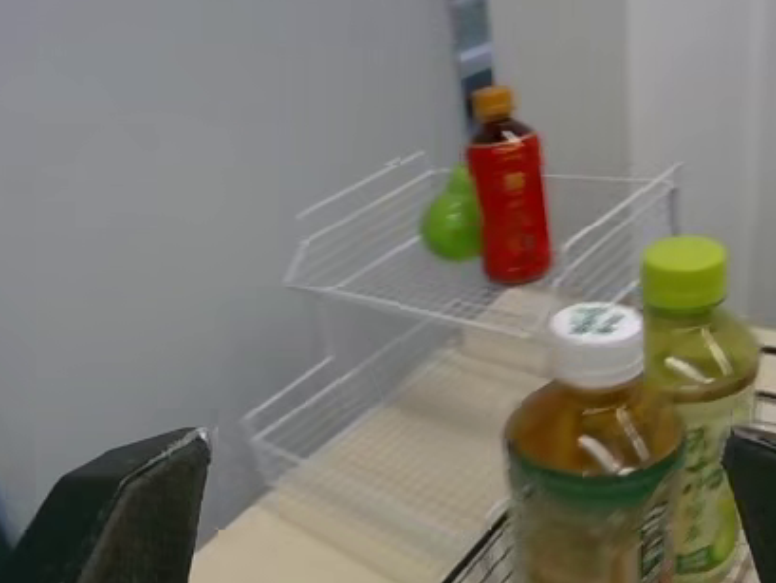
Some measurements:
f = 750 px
Prompt: Hey, how wide's the green cap at x=685, y=264?
Response: 2.9 centimeters

